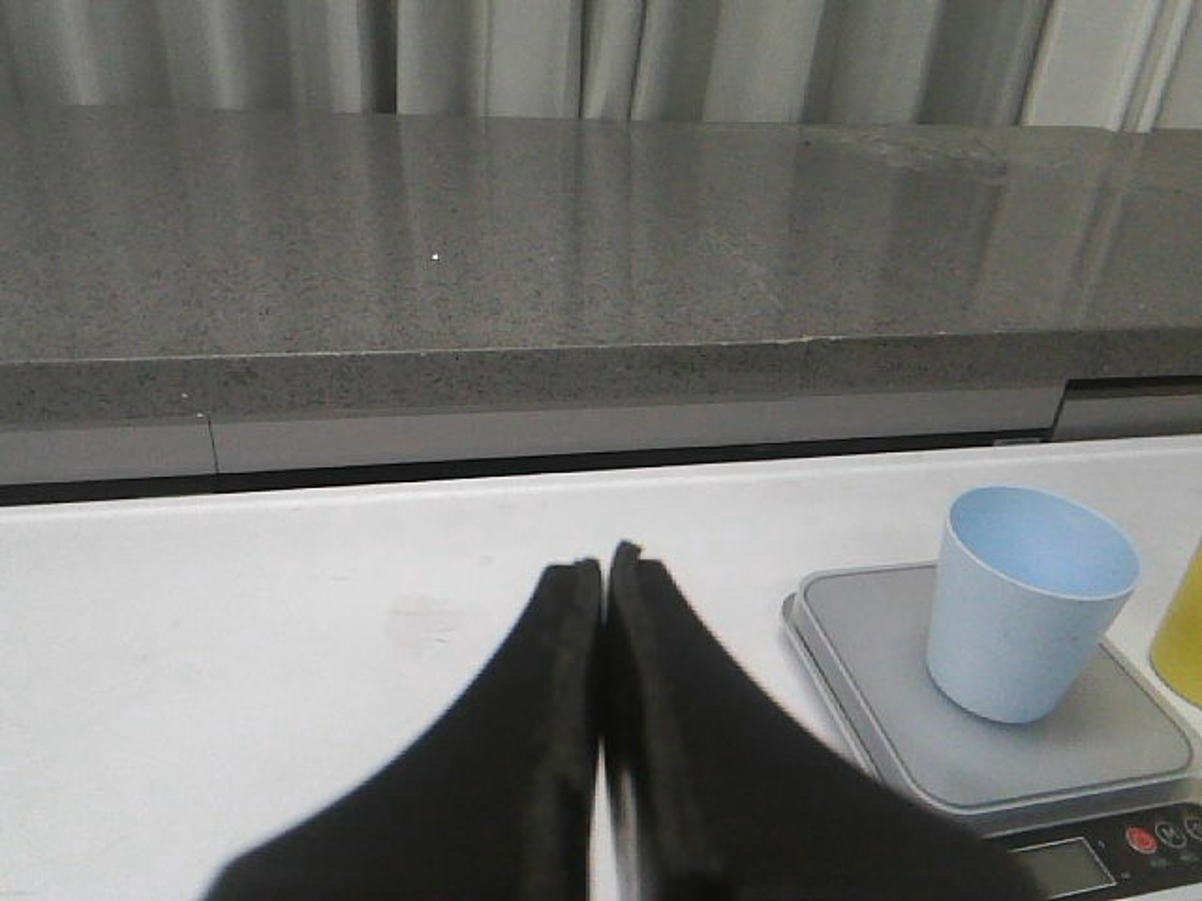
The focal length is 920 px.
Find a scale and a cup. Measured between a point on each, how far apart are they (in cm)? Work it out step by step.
Scale: at (1086, 789), depth ~ 37.4 cm
Cup: at (1041, 627), depth ~ 35.8 cm
Gap across the image ~ 7.4 cm
Depth gap = 37.4 - 35.8 = 1.6 cm
Distance = sqrt(gap across the image**2 + depth gap**2) = sqrt(7.4**2 + 1.6**2) = 7.6 cm
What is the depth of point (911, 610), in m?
0.459
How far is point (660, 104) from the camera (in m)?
1.143
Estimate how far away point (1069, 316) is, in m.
0.660
